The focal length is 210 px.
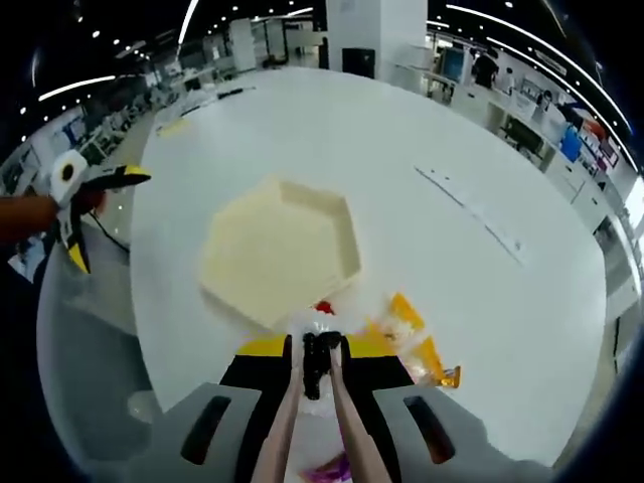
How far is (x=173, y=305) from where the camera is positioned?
0.24 m

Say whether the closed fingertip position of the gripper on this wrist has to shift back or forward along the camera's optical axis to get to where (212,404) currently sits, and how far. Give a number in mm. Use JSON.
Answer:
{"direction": "back", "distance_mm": 80}

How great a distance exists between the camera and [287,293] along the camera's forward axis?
0.804 ft

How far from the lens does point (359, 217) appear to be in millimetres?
315

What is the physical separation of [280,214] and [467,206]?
1.102 ft

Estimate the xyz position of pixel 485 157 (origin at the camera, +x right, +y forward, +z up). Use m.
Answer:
(0.480, 0.435, 0.246)

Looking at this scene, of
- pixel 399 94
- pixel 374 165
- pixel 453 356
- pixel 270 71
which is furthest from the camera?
pixel 270 71

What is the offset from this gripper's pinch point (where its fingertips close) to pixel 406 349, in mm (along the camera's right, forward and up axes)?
(87, 75, -64)

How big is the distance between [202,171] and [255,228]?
250 mm

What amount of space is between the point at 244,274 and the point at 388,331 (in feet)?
0.62

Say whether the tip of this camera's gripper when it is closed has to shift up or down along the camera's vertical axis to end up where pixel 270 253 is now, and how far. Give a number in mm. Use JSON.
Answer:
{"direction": "up", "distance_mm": 42}

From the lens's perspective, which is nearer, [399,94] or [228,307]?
[228,307]

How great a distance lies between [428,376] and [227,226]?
1.067 feet

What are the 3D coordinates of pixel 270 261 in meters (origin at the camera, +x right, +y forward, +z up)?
(-0.062, 0.272, -0.023)

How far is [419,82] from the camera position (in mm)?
1876

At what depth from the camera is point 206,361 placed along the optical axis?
20.1 centimetres

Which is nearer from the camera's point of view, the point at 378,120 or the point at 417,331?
the point at 417,331

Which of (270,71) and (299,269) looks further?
(270,71)

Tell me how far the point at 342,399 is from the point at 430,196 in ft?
1.19

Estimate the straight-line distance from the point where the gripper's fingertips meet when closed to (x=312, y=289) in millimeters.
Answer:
120

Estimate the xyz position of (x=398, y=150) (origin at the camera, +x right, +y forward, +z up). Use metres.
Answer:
(0.183, 0.428, 0.210)

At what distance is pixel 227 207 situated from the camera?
29.8cm

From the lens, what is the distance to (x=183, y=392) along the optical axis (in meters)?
0.17

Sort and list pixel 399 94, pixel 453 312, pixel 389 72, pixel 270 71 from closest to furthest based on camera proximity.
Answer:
pixel 453 312
pixel 399 94
pixel 270 71
pixel 389 72

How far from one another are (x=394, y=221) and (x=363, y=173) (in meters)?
0.12

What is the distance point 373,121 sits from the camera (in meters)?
0.53

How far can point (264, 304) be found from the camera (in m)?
0.24
